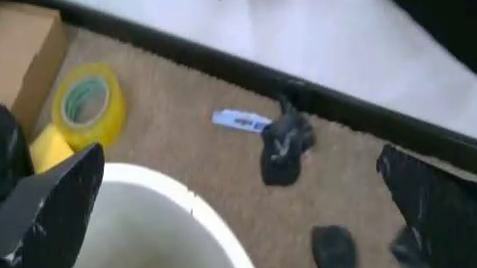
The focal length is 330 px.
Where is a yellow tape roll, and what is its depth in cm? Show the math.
Pixel: (87, 108)
Opposite edges: (52, 110), (124, 101)
Size in pixels = √((124 − 52)² + (110 − 101)²) = 73 px
True size ≈ 12.7 cm
Depth = focal length × true size ÷ size in pixels = 330 × 12.7 ÷ 73 = 57.4 cm
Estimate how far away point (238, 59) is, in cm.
53.6
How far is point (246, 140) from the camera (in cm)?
53.6
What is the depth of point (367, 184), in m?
0.480
